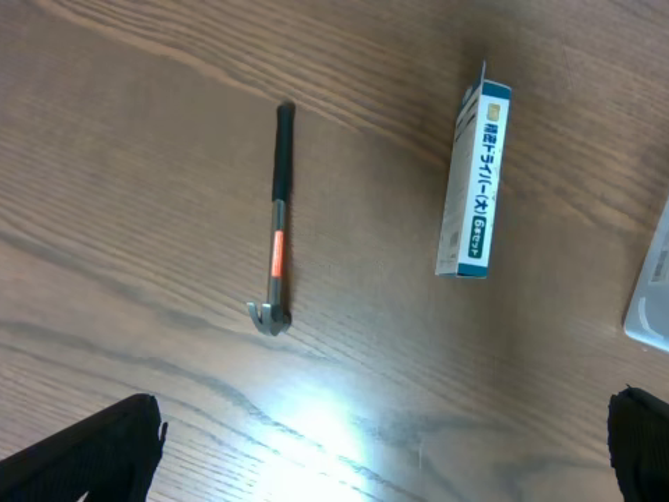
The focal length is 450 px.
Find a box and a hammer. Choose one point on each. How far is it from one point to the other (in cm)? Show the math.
Box: pixel (481, 124), depth ≈ 30.5 cm
Hammer: pixel (269, 320), depth ≈ 32.3 cm
Difference across the image ≈ 20.0 cm
Depth difference = 32.3 - 30.5 = 1.8 cm
Total distance = √(difference across the image² + depth difference²) = √(20.0² + 1.8²) = 20.1 cm
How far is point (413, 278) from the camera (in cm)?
37.3
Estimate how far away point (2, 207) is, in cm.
36.7
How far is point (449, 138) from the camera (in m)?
0.38
